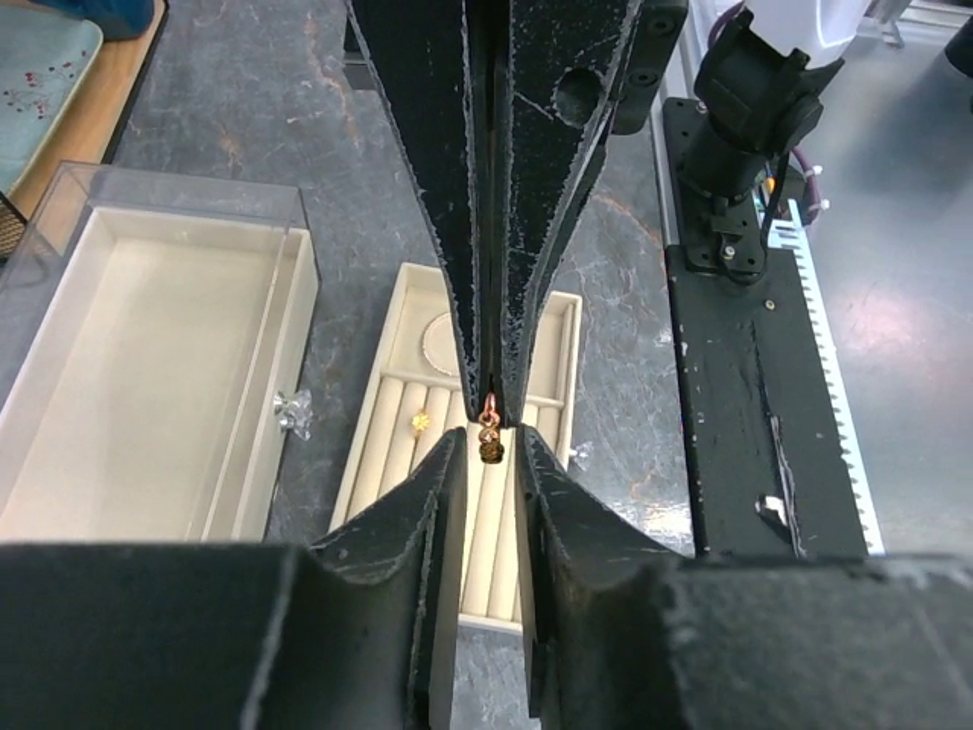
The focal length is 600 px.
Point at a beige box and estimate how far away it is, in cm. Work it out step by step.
Position in the image: (140, 429)
Edge pixels: (29, 349), (274, 404)
Apparent span = √((274 - 29)² + (404 - 349)²) = 251 px
True span ≈ 13.9 cm
Depth = focal length · true span / apparent span = 600 · 13.9 / 251 = 33.2 cm
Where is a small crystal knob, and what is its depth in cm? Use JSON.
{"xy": [292, 411], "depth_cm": 34.2}
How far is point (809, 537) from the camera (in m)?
0.398
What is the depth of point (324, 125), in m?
0.513
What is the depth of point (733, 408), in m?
0.437
